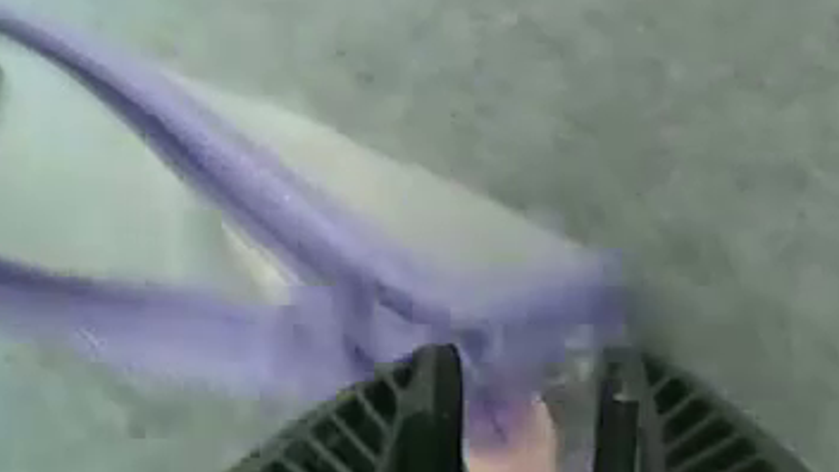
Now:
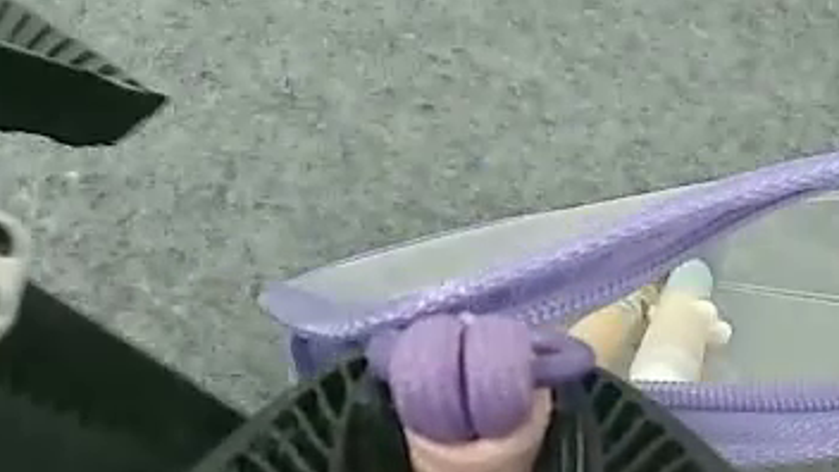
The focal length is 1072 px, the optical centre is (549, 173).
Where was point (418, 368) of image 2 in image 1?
moved
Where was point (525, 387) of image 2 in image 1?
moved
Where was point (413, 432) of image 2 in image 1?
moved
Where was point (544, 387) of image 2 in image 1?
moved
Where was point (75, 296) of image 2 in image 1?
out of view
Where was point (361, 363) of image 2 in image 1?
on the gripper
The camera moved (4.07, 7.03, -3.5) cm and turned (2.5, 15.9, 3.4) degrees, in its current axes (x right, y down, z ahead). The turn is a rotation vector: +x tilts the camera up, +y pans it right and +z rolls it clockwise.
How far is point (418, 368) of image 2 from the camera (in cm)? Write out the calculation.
Match in image 1: it moved, so can't triangulate
Estimated depth ≈ 11.5 cm
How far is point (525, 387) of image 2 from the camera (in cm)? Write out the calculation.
Match in image 1: it moved, so can't triangulate
Estimated depth ≈ 11.8 cm
